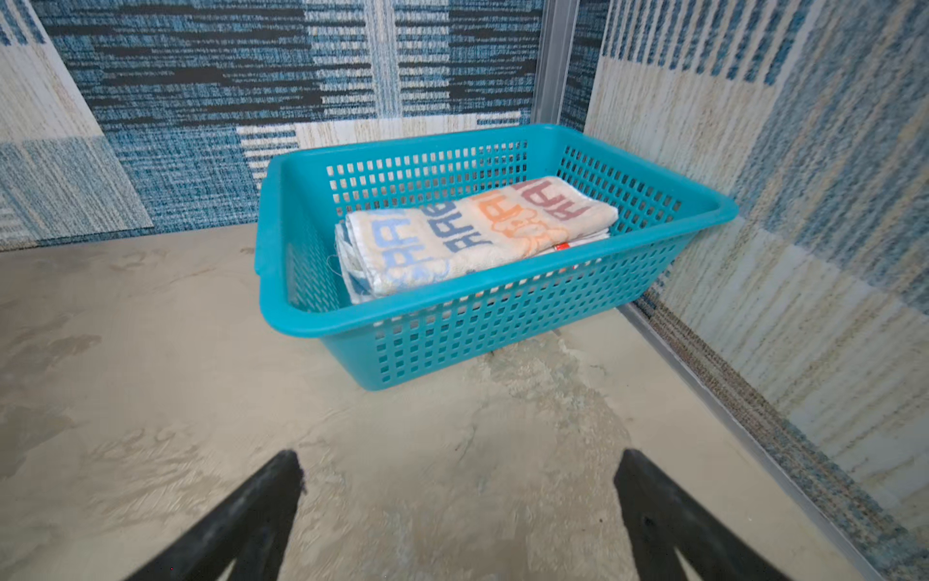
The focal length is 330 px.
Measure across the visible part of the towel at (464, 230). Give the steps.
True size ~ 28.1 cm
Endpoints: (339, 262), (590, 198)
Size in the image = sqrt((590 - 339)**2 + (262 - 198)**2) = 259 px
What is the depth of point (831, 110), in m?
0.20
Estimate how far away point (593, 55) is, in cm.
39.8
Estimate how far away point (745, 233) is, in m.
0.26
